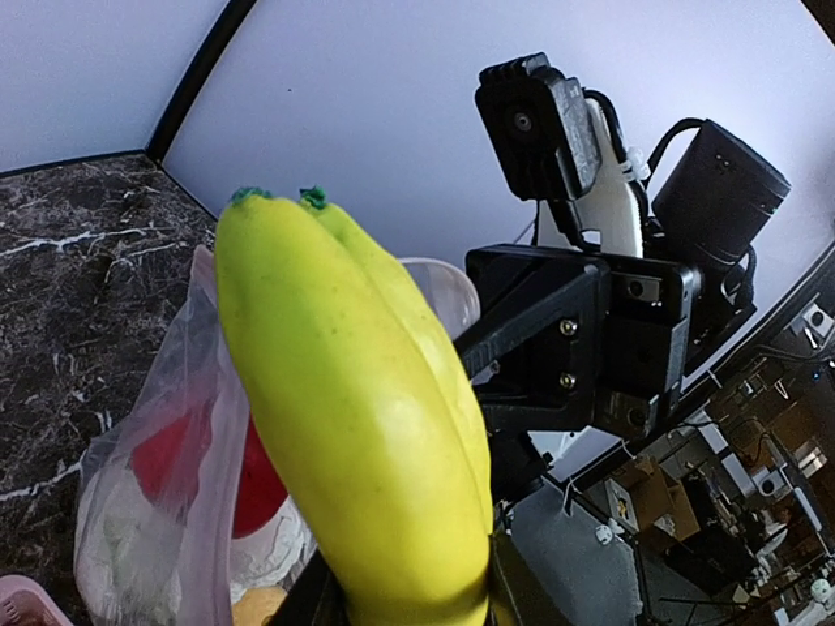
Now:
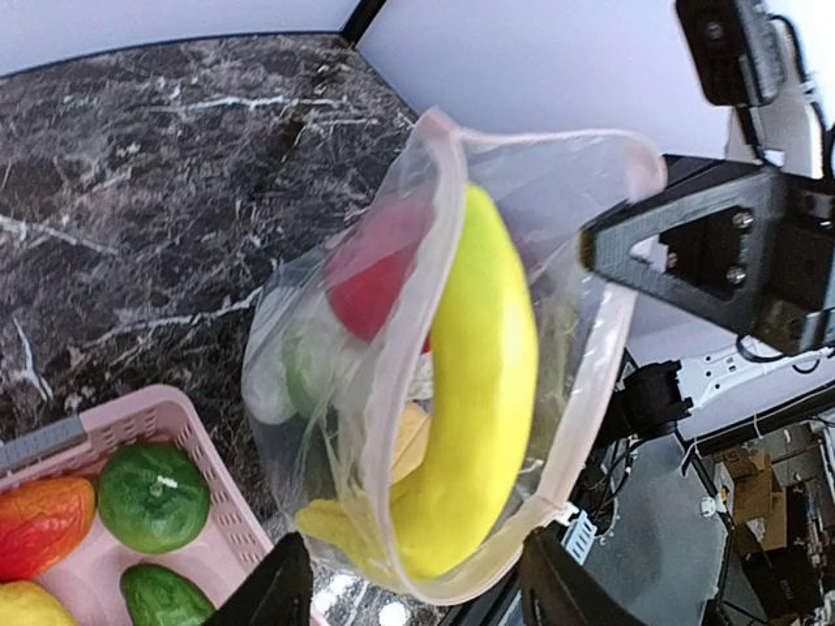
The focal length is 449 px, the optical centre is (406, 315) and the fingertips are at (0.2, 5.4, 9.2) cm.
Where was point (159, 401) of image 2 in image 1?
[14, 591]
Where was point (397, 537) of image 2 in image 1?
out of view
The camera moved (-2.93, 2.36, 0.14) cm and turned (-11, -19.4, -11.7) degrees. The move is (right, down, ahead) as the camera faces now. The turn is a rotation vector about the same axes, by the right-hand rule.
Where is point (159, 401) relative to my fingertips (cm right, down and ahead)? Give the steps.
In image 1: (14, 591)
Lens distortion: too large to triangulate
Depth by eye ≈ 22.4 cm
Right of the camera ≈ -13.9 cm
Down from the camera ≈ 4.8 cm
From the fingertips = (right, down, depth) − fingertips = (-13.9, 4.8, 22.4) − (0.2, 5.4, 9.2) = (-14.1, -0.6, 13.2) cm
Between the fingers? no
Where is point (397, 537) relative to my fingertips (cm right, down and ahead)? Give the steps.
In image 1: out of view, so can't triangulate
Depth by eye ≈ 14.5 cm
Right of the camera ≈ -0.3 cm
Down from the camera ≈ 7.8 cm
From the fingertips = (right, down, depth) − fingertips = (-0.3, 7.8, 14.5) − (0.2, 5.4, 9.2) = (-0.5, 2.4, 5.3) cm
Between the fingers? no
